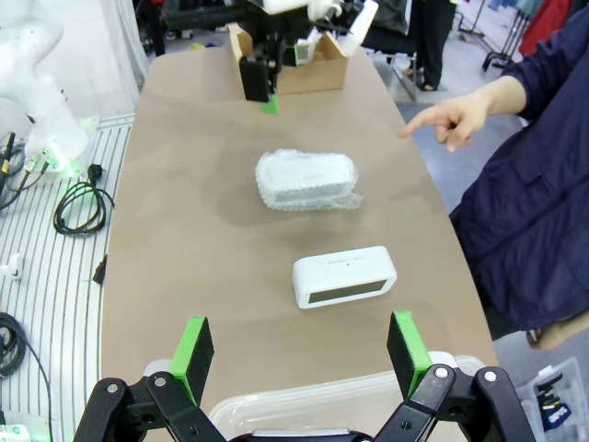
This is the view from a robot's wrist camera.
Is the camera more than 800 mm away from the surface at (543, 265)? No
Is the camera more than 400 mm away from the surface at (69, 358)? Yes
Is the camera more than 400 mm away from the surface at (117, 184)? Yes
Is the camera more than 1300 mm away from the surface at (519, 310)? No
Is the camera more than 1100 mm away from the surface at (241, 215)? No
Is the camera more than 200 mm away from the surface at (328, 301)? Yes
